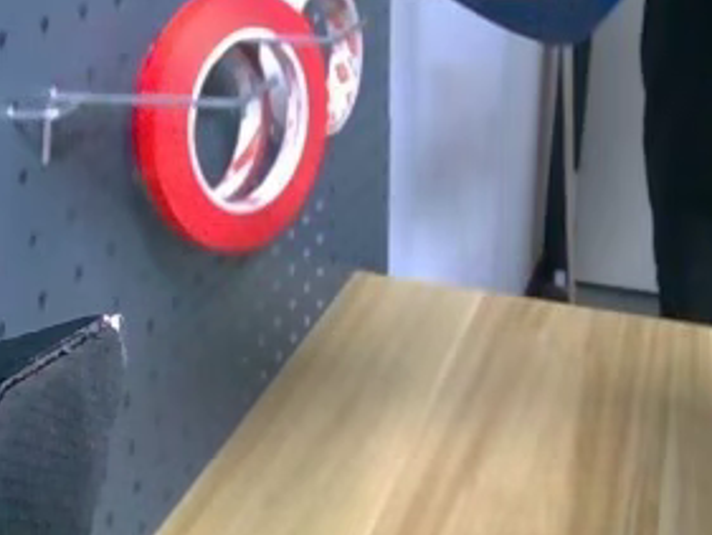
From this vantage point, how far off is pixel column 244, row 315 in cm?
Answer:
54.4 centimeters
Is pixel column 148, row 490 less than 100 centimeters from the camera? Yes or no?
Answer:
Yes
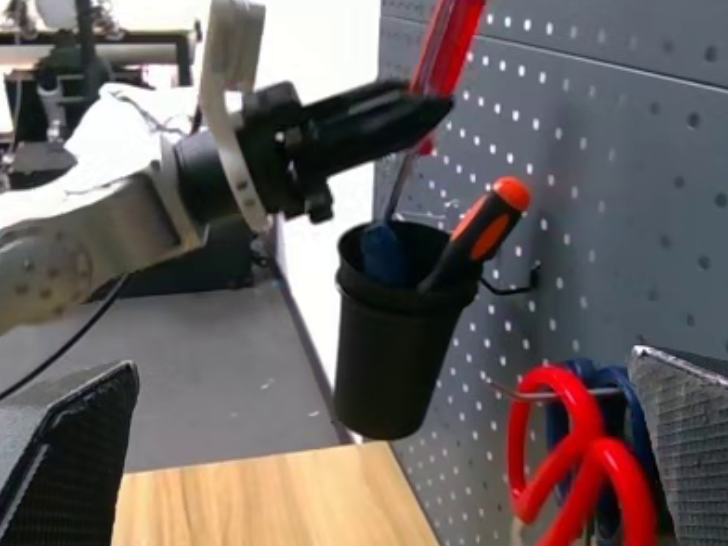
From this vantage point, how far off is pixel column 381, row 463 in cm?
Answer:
68.2 centimeters
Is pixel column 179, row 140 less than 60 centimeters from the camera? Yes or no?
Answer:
Yes
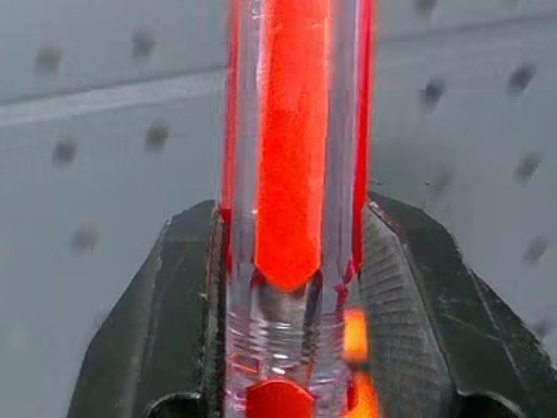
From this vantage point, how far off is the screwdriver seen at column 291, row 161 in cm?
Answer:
9.0 centimeters
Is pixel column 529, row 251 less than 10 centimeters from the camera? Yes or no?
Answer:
No
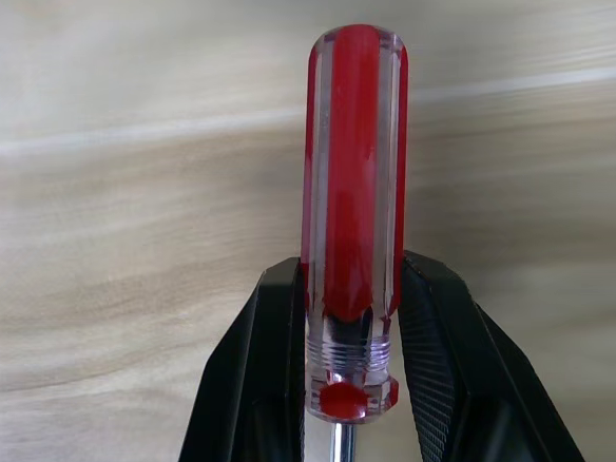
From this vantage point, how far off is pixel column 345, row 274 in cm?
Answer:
8.8 centimeters
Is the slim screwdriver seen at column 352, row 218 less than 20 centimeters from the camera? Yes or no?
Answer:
Yes
